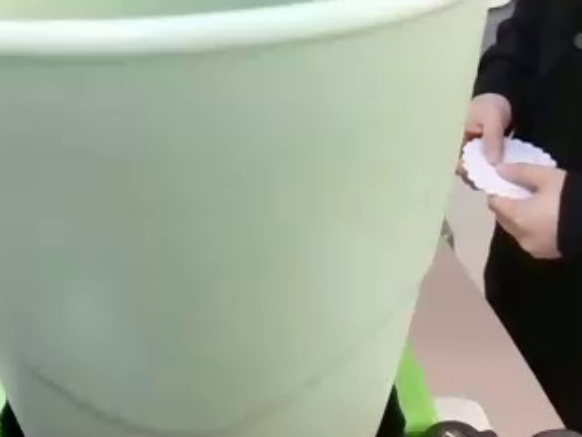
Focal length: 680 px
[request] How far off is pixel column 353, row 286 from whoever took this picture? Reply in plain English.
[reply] The distance from the camera to pixel column 353, row 286 is 76 mm.
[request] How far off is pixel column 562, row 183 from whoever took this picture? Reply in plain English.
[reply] The distance from the camera to pixel column 562, row 183 is 559 mm.
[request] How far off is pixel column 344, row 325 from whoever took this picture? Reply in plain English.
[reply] The distance from the camera to pixel column 344, row 325 is 80 mm.
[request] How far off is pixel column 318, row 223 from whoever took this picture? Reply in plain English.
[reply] The distance from the camera to pixel column 318, row 223 is 68 mm.
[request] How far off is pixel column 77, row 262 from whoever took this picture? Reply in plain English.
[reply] The distance from the camera to pixel column 77, row 262 is 66 mm.
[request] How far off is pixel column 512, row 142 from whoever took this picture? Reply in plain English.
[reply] The distance from the camera to pixel column 512, row 142 is 637 mm.
